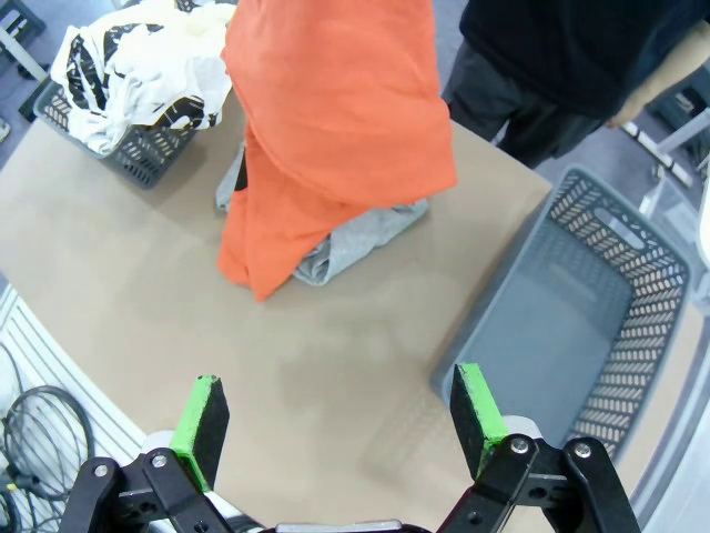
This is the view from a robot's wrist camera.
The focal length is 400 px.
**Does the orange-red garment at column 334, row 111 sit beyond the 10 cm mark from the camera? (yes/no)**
yes

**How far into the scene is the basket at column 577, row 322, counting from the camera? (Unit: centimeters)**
It's 48.2 cm away.

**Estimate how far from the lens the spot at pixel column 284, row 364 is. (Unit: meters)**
The spot at pixel column 284, row 364 sits about 0.474 m away.

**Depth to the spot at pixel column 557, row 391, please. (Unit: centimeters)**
It's roughly 46.6 cm from the lens.

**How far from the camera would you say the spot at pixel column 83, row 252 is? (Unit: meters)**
Roughly 0.502 m.

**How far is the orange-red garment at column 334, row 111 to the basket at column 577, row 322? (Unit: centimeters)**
I'd say 42.4 cm.

